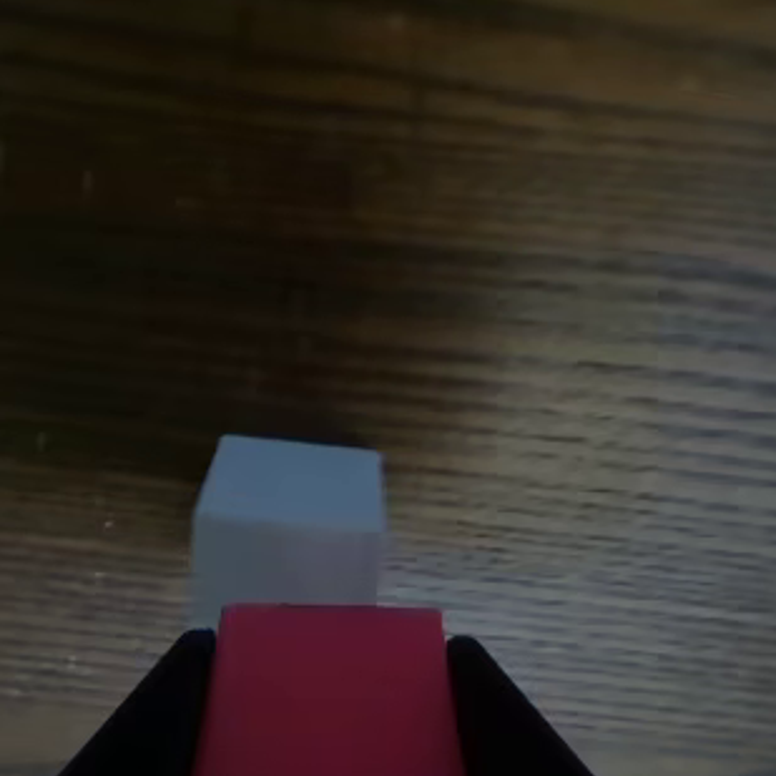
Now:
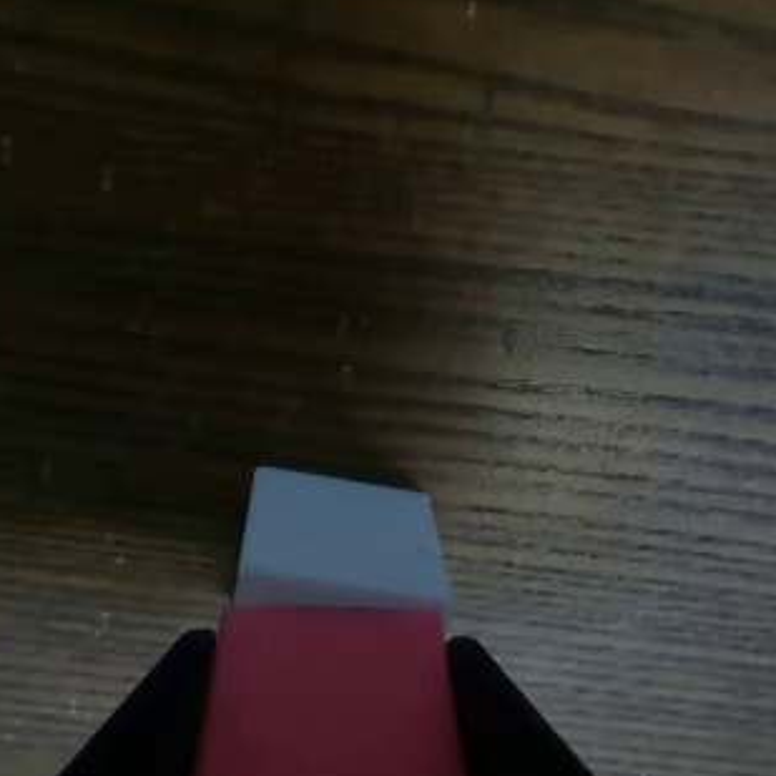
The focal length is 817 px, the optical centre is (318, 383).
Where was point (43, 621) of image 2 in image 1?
[43, 581]
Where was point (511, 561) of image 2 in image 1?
[463, 520]
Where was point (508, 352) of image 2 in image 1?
[450, 324]
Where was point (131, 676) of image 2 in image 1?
[123, 633]
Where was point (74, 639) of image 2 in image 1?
[70, 597]
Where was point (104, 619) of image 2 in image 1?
[96, 578]
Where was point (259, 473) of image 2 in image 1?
[224, 441]
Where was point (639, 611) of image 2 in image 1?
[586, 566]
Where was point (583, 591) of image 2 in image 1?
[533, 548]
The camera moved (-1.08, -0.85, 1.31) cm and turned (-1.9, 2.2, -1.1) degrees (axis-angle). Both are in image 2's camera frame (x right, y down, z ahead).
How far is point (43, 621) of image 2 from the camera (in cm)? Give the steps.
Same point in image 1: (43, 581)
Lens distortion: small
With the camera's turn undone = (43, 581) rotated by (1.9, -2.2, 1.1) degrees = (6, 549)
Parallax in y = 549 - 621 = -72 px
Pixels from centre = 549 - 383 = 166 px
Depth = (focal length * move down - pixels from centre * move ahead) / parallax = (817 * (-0.85) - 166 * 1.31) / (-72) = (-694.45 - 217.46) / (-72) = -911.91 / (-72) = 12.7 cm
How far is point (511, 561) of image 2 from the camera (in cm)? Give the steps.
Same point in image 1: (463, 520)
Lens distortion: small
With the camera's turn undone = (463, 520) rotated by (1.9, -2.2, 1.1) degrees = (428, 494)
Parallax in x = 428 - 511 = -83 px
Pixels from centre = 428 - 318 = 110 px
Depth = (focal length * move right - pixels from centre * move ahead) / parallax = (817 * (-1.08) - 110 * 1.31) / (-83) = (-882.36 - 144.1) / (-83) = -1026.46 / (-83) = 12.4 cm
